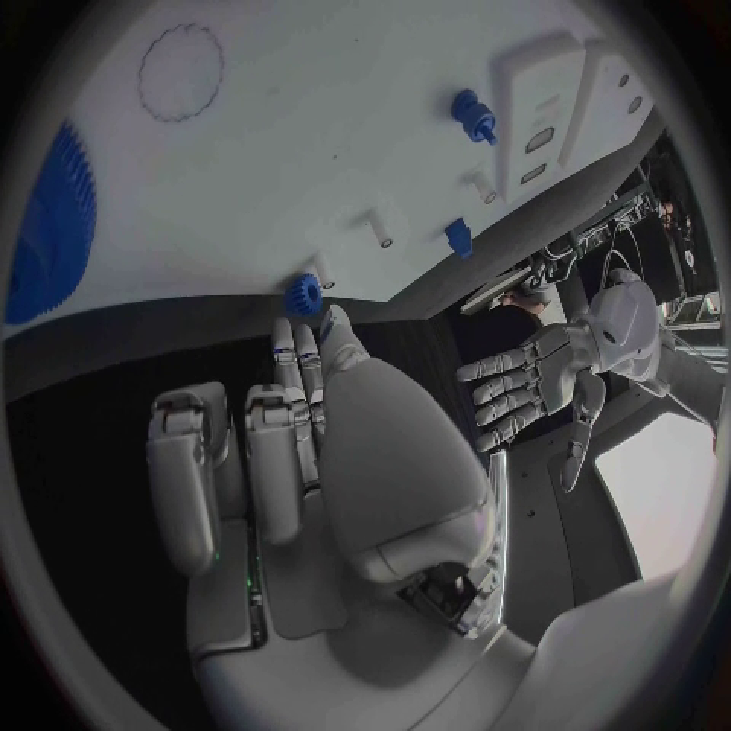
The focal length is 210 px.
larger camera distance the point at (463, 264) or the point at (314, 232)	the point at (463, 264)
depth offset the point at (518, 217) relative to the point at (404, 181)	10 centimetres
distance camera to the point at (355, 303)	23 centimetres
